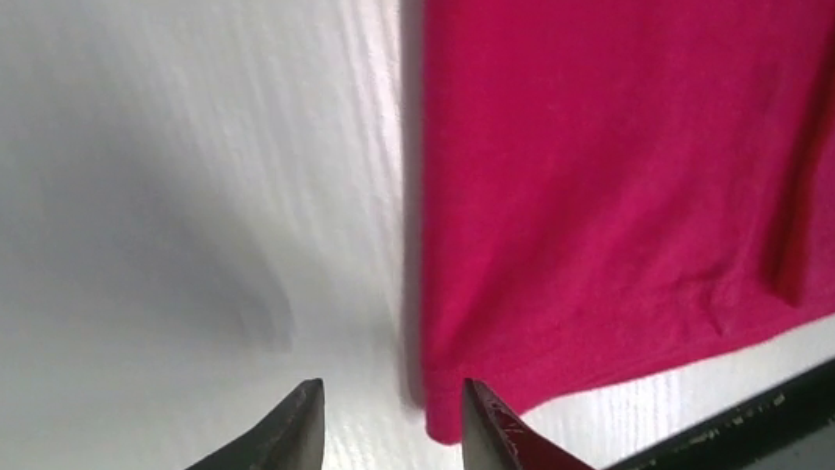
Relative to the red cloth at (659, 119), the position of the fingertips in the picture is lower.
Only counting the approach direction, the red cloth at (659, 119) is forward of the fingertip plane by 63 mm.
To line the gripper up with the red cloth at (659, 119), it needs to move 72 mm right.
